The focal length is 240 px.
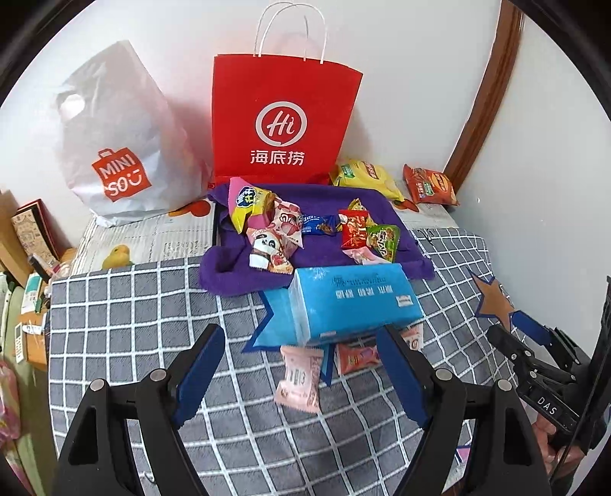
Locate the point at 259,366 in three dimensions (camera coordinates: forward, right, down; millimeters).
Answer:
(250, -47, 117)

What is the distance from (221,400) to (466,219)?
0.795 m

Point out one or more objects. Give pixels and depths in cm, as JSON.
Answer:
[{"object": "purple cloth", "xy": [237, 275], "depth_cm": 28.0}]

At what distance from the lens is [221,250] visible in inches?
11.95

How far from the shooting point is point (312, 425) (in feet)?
0.703

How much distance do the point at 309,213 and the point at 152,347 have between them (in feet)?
1.114

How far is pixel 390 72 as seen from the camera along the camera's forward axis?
1.191 feet

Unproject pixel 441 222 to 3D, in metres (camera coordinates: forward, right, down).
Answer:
(0.521, 0.362, -0.109)

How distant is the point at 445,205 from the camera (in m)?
0.695

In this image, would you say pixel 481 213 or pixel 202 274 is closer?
pixel 202 274

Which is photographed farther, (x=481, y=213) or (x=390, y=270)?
(x=481, y=213)

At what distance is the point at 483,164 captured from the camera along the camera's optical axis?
19.73 inches

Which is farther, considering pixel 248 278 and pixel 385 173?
pixel 385 173

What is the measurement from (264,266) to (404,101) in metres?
0.518

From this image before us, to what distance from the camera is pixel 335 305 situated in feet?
0.835

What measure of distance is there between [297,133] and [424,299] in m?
0.350

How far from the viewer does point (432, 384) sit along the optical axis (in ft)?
0.217

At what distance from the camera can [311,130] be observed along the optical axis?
0.349m
